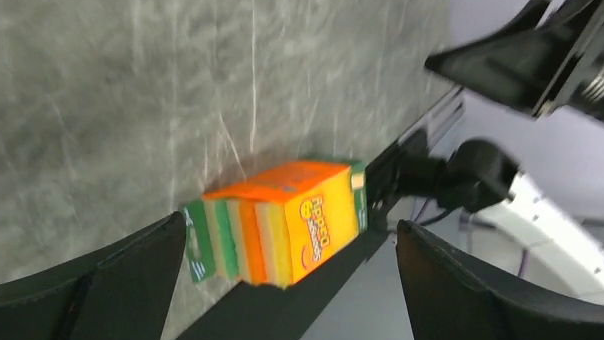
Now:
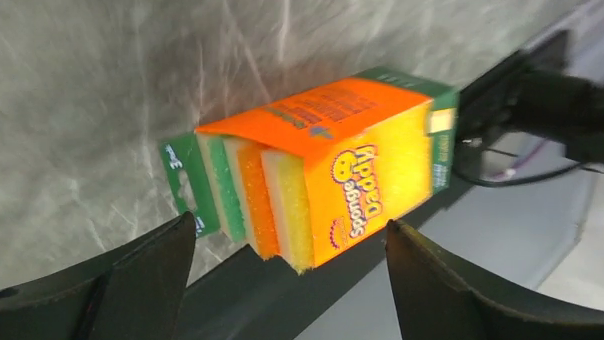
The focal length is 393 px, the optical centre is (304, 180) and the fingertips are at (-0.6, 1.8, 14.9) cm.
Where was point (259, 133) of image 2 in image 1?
[249, 192]
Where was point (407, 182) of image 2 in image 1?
[343, 222]
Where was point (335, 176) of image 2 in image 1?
[302, 216]
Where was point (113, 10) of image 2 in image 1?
[160, 121]
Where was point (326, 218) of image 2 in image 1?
[299, 245]
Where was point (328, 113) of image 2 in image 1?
[290, 178]
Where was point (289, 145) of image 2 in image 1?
[272, 197]
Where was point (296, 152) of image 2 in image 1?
[277, 201]
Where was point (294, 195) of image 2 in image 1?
[279, 229]
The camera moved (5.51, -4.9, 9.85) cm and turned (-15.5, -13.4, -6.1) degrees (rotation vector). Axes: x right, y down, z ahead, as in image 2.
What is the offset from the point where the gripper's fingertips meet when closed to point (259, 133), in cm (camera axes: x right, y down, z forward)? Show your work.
Match in image 1: (249, 192)
Lens distortion: small
With the camera's turn undone = (249, 192) rotated by (15.5, 13.4, 6.1) degrees = (346, 83)
Disparity in x = 346 - 259 = 87 px
Pixels from centre = 346 - 304 = 42 px
Depth = (focal length * move right - pixels from centre * move ahead) / disparity = (393 * 5.51 - 42 * 9.85) / 87 = (2165.43 - 413.7) / 87 = 1751.73 / 87 = 20.1 cm
Right of the camera = (x - centre x) * depth / focal length = (259 - 304) * 20.1 / 393 = -2.3 cm
Down from the camera = (y - centre y) * depth / focal length = (133 - 180) * 20.1 / 393 = -2.4 cm
From the fingertips = (right, down, depth) - fingertips = (-2.3, -2.4, 20.1) - (-0.6, 1.8, 14.9) = (-1.7, -4.2, 5.2) cm
Is that point where the fingertips would close? no
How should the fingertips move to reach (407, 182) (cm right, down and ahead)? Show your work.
Match in image 1: (343, 222)
Lens distortion: small
With the camera's turn undone = (343, 222) rotated by (15.5, 13.4, 6.1) degrees = (442, 123)
Disparity in y = 123 - 182 = -59 px
Pixels from centre = 123 - 180 = -57 px
Depth = (focal length * move down - pixels from centre * move ahead) / disparity = (393 * (-4.9) - (-57) * 9.85) / (-59) = (-1925.7 - (-561.45)) / (-59) = -1364.25 / (-59) = 23.1 cm
Right of the camera = (x - centre x) * depth / focal length = (407 - 304) * 23.1 / 393 = 6.1 cm
Down from the camera = (y - centre y) * depth / focal length = (182 - 180) * 23.1 / 393 = 0.1 cm
From the fingertips = (right, down, depth) - fingertips = (6.1, 0.1, 23.1) - (-0.6, 1.8, 14.9) = (6.7, -1.7, 8.2) cm
Is that point where the fingertips would close? no
